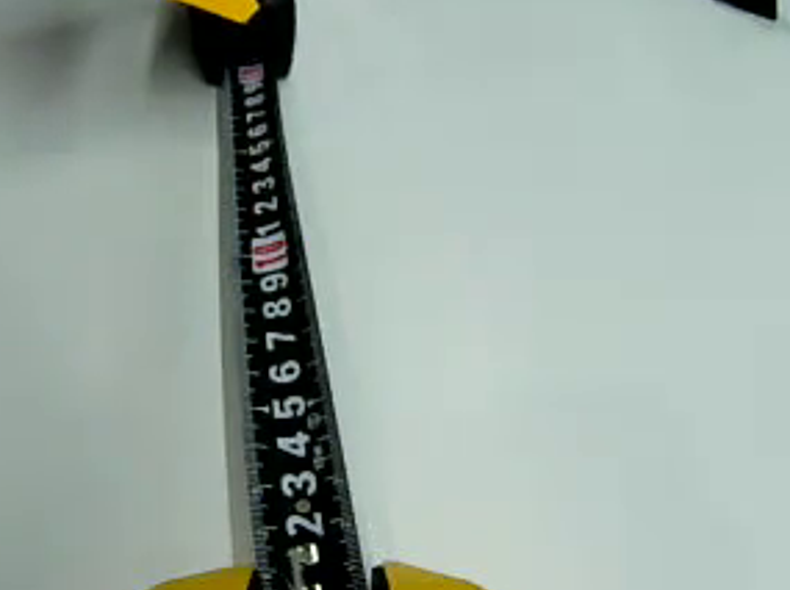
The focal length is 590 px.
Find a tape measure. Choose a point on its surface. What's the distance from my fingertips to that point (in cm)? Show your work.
Where the fingertips would meet: at (335, 544), depth ≈ 12.5 cm
Tape measure: at (300, 511), depth ≈ 12.0 cm
Ahead = object depth - fingertip depth = 12.0 - 12.5 = -0.5 cm
Right of the fingertips ≈ -0.8 cm
Down from the fingertips ≈ -1.1 cm
Total distance = √(ahead² + right² + down²) = √((-0.5)² + (-0.8)² + (-1.1)²) = 1.4 cm
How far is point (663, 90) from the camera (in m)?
0.252
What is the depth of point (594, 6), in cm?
30.1
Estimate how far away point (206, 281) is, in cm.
18.4
